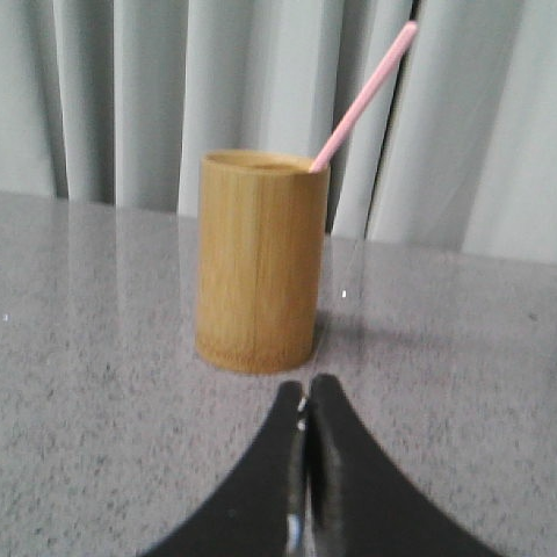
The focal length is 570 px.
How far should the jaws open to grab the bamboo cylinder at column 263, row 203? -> 2.9 in
